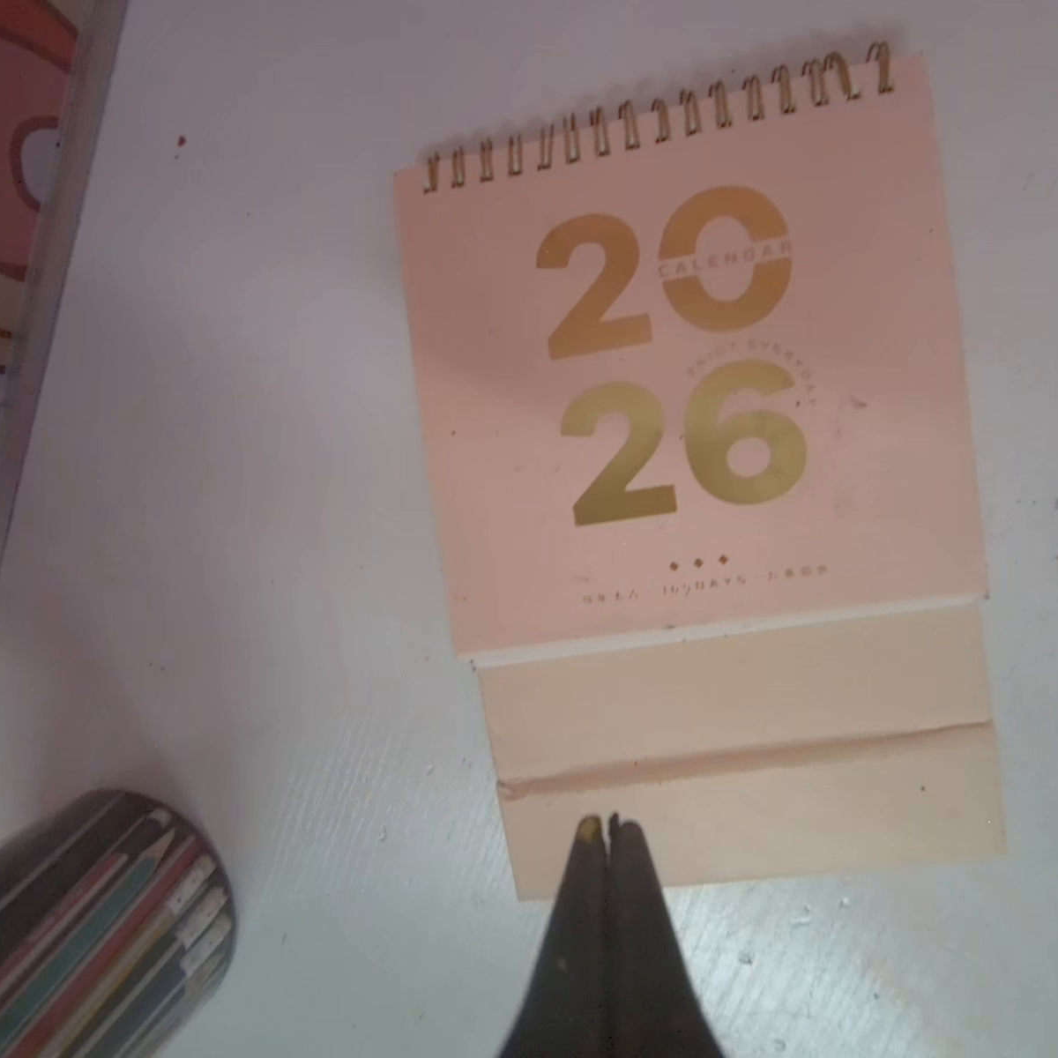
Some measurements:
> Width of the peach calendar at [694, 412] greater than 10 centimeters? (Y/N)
Y.
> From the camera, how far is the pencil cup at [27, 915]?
16 centimeters.
